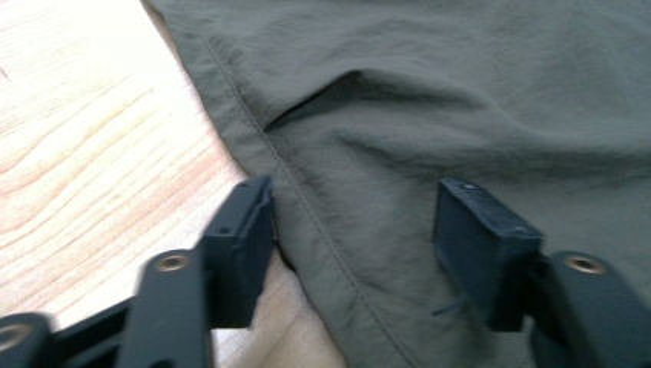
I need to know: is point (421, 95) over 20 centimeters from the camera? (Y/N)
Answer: N.
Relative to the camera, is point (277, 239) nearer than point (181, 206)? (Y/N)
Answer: Y.
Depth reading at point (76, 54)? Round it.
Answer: Seen from the camera, point (76, 54) lies at a depth of 15 centimeters.
